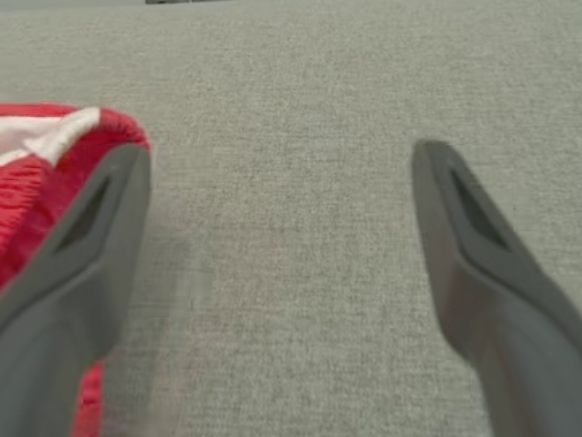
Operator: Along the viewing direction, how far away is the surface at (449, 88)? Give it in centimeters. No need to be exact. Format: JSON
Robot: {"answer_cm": 28}
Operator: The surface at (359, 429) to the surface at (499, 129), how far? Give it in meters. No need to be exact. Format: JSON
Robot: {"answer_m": 0.13}
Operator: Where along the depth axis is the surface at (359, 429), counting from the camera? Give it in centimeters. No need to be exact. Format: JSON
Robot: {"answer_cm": 18}
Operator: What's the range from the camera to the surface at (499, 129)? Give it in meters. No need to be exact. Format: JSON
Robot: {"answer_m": 0.26}
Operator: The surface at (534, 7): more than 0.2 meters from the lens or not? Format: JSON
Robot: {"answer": true}
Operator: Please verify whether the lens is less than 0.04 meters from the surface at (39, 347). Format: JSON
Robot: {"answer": false}
